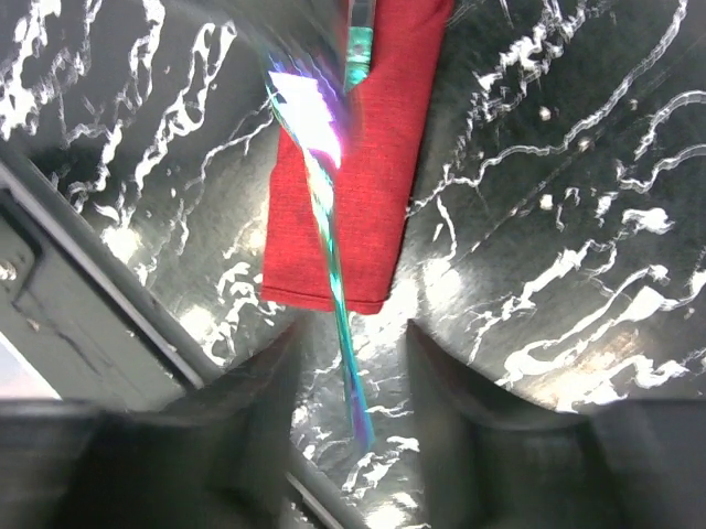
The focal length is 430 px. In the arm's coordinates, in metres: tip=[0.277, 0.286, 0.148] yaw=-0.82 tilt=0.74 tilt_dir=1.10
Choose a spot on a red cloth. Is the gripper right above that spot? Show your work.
Red cloth: pixel (373, 181)
Spot straight below the gripper: (419, 260)
Offset right in the image: about -0.023 m
Offset up in the image: about 0.050 m
Image right, in the arm's axes = (cos(yaw), sin(yaw)) = (cos(-0.82), sin(-0.82)) = (0.682, -0.731)
Image up, in the arm's axes = (-sin(yaw), cos(yaw)) = (0.731, 0.682)
Move = offset right * image right + offset up * image up = -0.023 * (0.682, -0.731) + 0.050 * (0.731, 0.682) = (0.021, 0.051) m
Target = tip + move = (0.277, 0.286) + (0.021, 0.051) = (0.298, 0.337) m
Distance to move = sqrt(0.021^2 + 0.051^2) = 0.055 m
Lined up (within 0.02 m)? 0.055 >= 0.02, so no
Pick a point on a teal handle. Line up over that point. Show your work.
Teal handle: pixel (359, 54)
Spot straight below the gripper: (419, 260)
Offset right in the image: about -0.030 m
Offset up in the image: about 0.120 m
Image right, in the arm's axes = (cos(yaw), sin(yaw)) = (cos(-0.82), sin(-0.82)) = (0.682, -0.731)
Image up, in the arm's axes = (-sin(yaw), cos(yaw)) = (0.731, 0.682)
Move = offset right * image right + offset up * image up = -0.030 * (0.682, -0.731) + 0.120 * (0.731, 0.682) = (0.067, 0.104) m
Target = tip + move = (0.277, 0.286) + (0.067, 0.104) = (0.344, 0.390) m
Distance to move = sqrt(0.067^2 + 0.104^2) = 0.124 m
Already lined up (within 0.02 m)? 0.124 >= 0.02, so no
